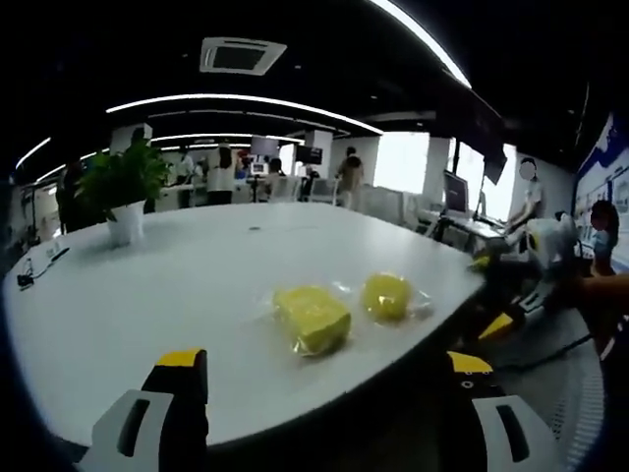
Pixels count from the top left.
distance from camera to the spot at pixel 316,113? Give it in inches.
about 166.9 in

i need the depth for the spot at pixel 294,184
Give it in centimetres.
about 287.3 cm

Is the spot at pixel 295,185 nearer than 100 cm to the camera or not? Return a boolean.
false

